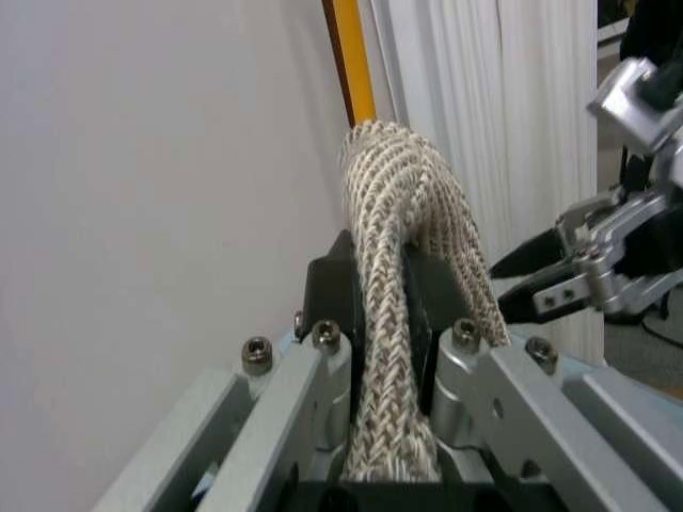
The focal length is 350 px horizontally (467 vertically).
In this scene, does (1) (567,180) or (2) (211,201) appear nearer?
(2) (211,201)

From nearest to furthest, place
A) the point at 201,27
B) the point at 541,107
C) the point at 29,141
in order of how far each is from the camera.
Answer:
the point at 29,141, the point at 201,27, the point at 541,107

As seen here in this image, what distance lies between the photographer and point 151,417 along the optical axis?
0.514 metres

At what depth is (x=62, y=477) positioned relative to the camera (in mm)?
432

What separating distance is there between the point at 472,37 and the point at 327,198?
0.511 m

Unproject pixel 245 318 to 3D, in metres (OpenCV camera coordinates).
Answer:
(-0.175, 0.086, 0.655)

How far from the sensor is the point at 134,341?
502 mm

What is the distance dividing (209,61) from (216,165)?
13.8cm

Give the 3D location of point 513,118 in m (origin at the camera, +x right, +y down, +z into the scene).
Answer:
(0.467, -0.278, 0.907)

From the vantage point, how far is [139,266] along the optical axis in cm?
51.0

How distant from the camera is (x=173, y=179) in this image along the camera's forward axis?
0.553 meters

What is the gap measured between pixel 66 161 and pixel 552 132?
1.010 m

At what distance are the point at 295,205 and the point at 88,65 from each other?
40.5cm

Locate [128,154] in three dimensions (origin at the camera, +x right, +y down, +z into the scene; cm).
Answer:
(-30.7, -11.4, 50.0)

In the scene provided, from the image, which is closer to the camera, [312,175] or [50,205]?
[50,205]

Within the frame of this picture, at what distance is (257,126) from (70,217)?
1.133 feet

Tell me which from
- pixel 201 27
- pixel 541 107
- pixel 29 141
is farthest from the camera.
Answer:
pixel 541 107

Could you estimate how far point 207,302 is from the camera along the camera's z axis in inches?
23.39

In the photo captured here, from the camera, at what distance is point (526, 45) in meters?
0.863

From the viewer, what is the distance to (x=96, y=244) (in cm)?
46.7

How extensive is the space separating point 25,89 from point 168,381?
341 mm

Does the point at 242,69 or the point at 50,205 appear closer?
the point at 50,205

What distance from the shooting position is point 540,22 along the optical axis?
831 mm
